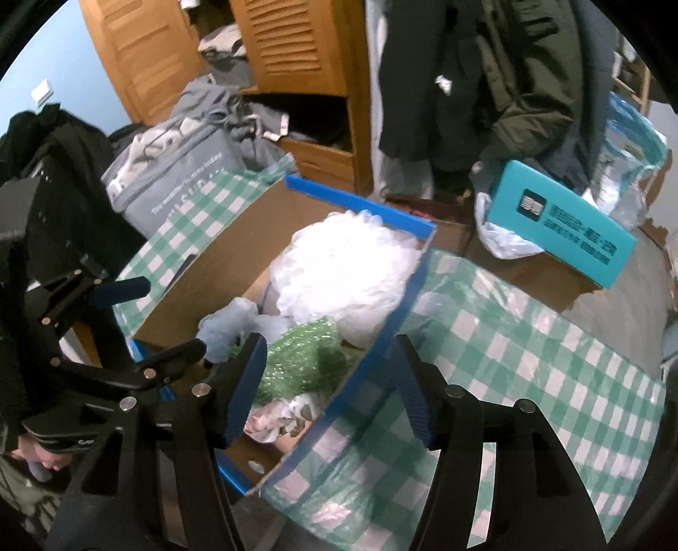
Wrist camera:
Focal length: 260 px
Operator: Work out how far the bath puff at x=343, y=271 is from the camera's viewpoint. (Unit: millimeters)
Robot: 223
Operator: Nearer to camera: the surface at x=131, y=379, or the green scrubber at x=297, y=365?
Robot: surface at x=131, y=379
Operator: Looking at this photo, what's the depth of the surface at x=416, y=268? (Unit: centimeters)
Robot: 23.1
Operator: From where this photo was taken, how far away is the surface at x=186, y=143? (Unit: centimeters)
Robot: 49.4
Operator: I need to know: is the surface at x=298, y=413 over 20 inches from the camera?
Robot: no
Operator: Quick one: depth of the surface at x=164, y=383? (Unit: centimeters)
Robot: 11.7
